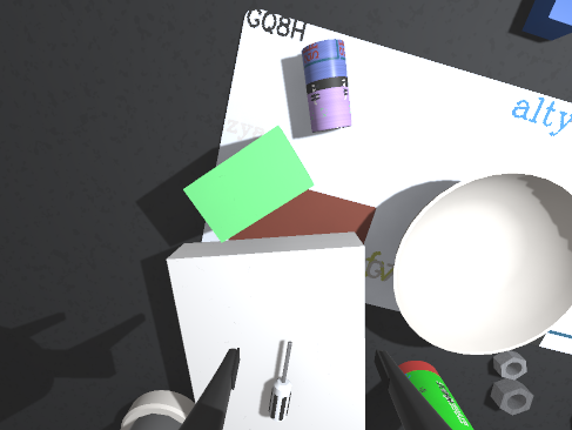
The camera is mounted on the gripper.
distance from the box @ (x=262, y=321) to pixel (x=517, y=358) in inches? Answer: 10.7
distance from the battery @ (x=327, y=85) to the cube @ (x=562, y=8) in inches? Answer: 6.9
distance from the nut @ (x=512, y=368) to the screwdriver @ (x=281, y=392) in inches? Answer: 10.1
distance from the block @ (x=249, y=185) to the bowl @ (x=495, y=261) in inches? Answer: 9.8
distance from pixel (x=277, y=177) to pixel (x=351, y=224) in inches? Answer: 4.3
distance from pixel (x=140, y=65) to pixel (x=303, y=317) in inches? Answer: 10.1
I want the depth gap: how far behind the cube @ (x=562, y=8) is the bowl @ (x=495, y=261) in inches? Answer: 2.5
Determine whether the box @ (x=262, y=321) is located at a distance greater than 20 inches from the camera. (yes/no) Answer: no
